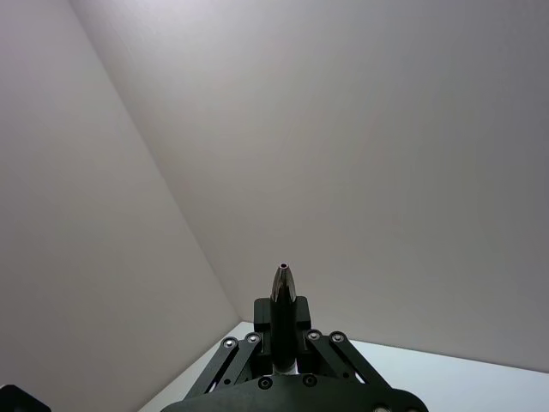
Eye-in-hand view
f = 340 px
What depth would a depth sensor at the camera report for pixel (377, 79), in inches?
16.2 inches.
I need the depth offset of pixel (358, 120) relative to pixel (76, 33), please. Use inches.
-13.7 inches, approximately.
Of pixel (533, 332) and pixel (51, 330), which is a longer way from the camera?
Pixel (51, 330) sits farther back.
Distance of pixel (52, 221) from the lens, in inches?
That's 29.1 inches.
